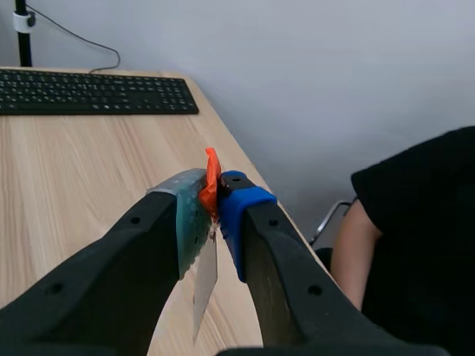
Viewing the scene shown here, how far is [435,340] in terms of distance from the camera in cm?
57.8

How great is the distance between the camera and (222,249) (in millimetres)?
516

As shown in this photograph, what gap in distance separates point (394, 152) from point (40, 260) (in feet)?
2.551

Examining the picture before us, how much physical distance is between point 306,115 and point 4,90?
2.039ft

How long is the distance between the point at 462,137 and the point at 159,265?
615 millimetres

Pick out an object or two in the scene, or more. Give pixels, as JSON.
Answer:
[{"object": "metal strip", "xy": [205, 286]}]

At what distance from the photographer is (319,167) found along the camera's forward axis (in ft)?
3.011

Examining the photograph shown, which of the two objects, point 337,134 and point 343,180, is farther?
point 343,180

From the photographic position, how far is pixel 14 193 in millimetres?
471

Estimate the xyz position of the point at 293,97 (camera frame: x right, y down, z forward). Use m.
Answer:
(0.134, -0.194, 0.811)

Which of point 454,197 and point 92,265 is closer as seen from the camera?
point 92,265

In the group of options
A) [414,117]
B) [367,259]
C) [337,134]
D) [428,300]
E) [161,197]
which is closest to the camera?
[161,197]

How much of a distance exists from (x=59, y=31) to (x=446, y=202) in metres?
0.938

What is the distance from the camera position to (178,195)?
0.343 feet

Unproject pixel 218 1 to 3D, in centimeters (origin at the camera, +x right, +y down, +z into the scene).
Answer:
(-4.1, -37.7, 71.6)

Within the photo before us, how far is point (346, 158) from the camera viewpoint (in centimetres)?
88.0

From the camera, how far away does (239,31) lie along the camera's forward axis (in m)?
0.744

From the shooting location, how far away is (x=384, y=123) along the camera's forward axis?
0.798m
